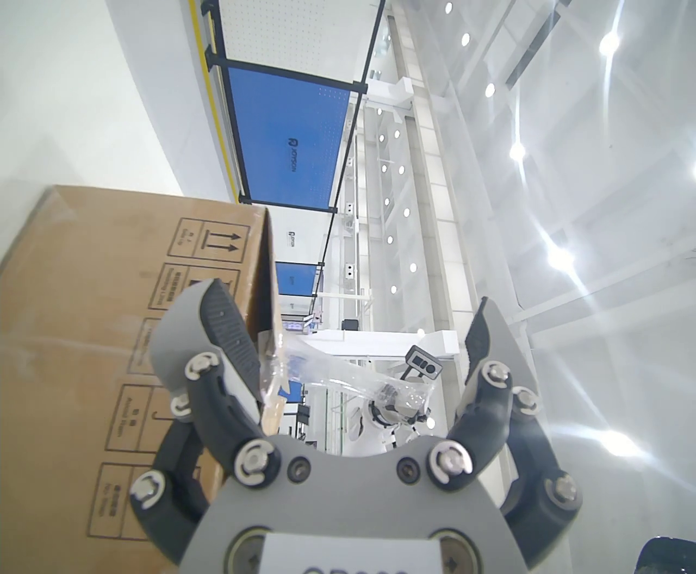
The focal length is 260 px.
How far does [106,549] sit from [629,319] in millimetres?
4423

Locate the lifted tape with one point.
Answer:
[337, 375]

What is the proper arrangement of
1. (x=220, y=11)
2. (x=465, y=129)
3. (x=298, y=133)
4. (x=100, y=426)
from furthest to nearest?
1. (x=465, y=129)
2. (x=298, y=133)
3. (x=220, y=11)
4. (x=100, y=426)

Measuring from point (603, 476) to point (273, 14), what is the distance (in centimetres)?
564.2

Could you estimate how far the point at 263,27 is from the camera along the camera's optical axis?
161.0cm

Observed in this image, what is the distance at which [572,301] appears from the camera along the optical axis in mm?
3594

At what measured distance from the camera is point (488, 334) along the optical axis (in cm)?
9.8

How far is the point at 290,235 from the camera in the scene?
11.912 ft

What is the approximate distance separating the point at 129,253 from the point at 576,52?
5.788m

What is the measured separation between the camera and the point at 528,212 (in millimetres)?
4265

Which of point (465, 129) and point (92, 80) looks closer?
point (92, 80)

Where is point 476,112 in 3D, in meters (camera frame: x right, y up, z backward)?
(2.526, 3.667, -5.306)

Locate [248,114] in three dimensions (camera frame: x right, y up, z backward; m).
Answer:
(-0.910, 1.460, -2.136)

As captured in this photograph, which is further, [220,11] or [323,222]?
[323,222]

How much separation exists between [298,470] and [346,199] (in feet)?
25.136

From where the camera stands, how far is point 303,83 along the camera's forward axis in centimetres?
192.9

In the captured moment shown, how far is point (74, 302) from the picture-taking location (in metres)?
0.146

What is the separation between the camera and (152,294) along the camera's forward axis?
0.515ft
